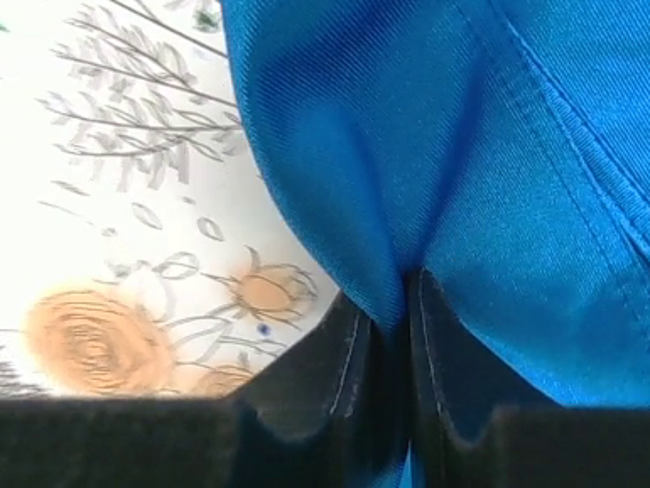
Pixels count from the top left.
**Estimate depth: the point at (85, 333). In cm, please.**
18.4 centimeters

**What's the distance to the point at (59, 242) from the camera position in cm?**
17.0 centimeters

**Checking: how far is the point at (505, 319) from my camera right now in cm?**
13.8 centimeters

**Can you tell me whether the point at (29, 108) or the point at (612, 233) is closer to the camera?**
the point at (612, 233)

